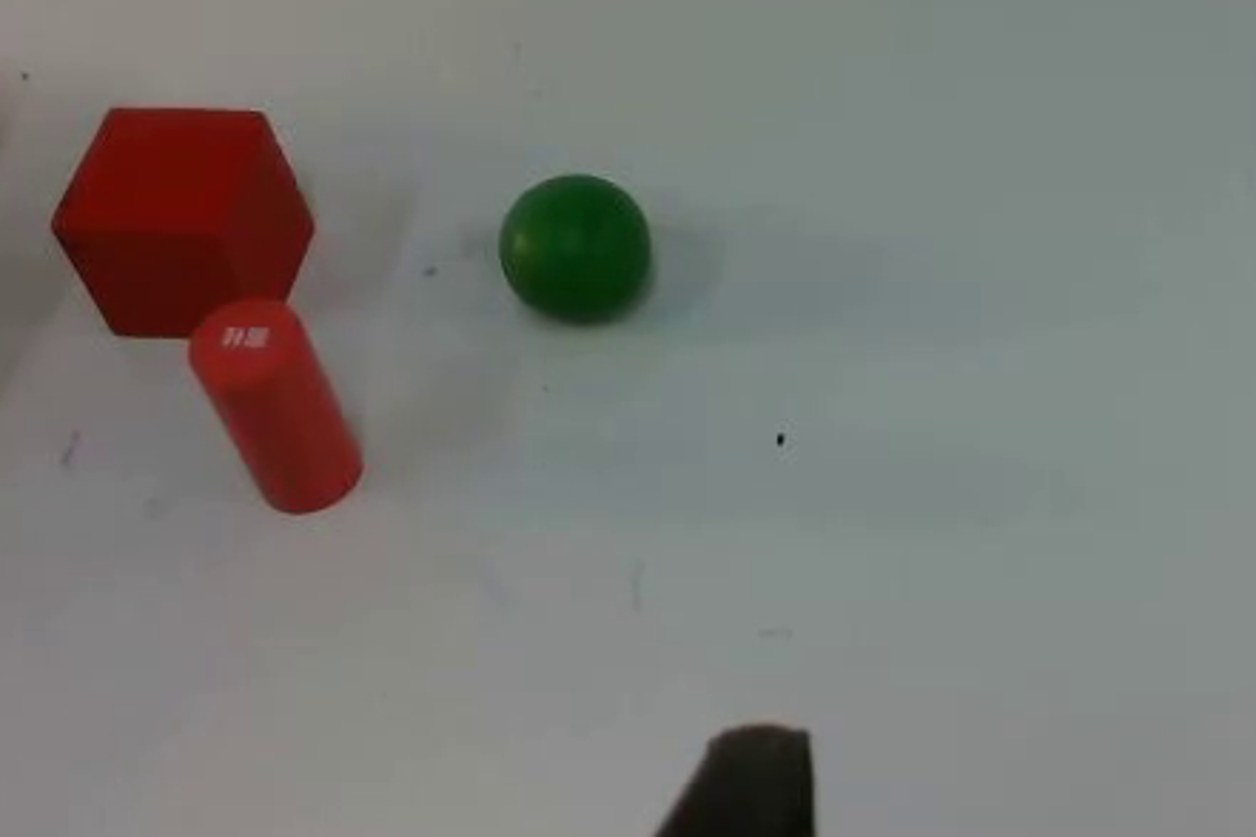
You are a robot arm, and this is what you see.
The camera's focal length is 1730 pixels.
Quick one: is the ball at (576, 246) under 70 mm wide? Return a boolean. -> True
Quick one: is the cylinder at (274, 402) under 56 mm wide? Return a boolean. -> True
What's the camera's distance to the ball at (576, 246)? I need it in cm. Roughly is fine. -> Depth: 50 cm.
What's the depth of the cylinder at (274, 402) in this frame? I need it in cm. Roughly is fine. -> Roughly 44 cm.
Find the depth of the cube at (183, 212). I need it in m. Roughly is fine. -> The camera is 0.49 m from the cube at (183, 212).
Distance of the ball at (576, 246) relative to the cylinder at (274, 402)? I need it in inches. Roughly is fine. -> It comes to 4 in.
